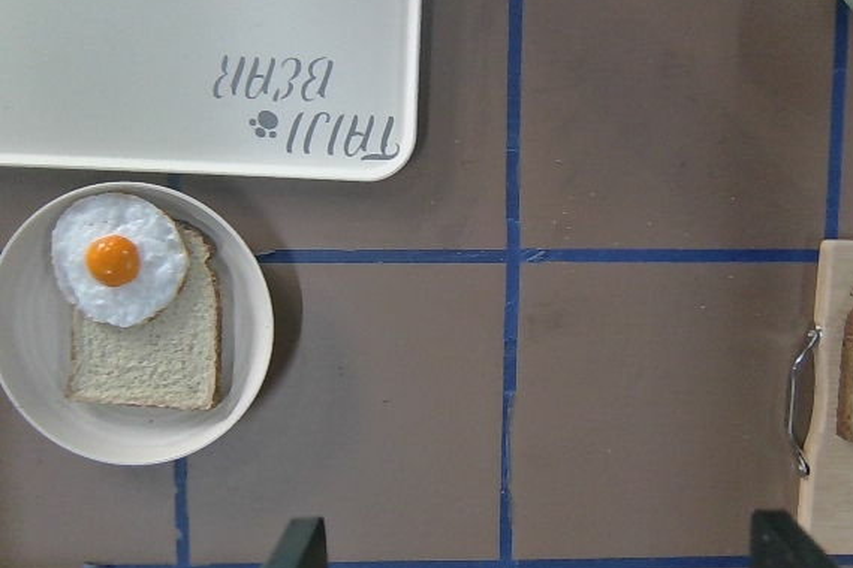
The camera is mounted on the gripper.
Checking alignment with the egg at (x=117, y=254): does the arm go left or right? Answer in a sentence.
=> Relative to the end effector, the egg at (x=117, y=254) falls on the left.
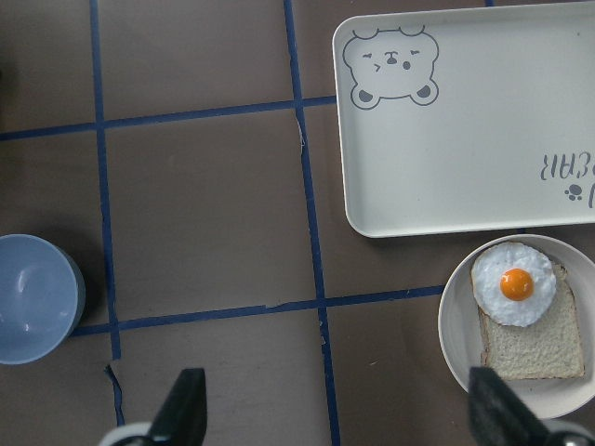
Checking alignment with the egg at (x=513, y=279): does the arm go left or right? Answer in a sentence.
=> Relative to the end effector, the egg at (x=513, y=279) falls on the right.
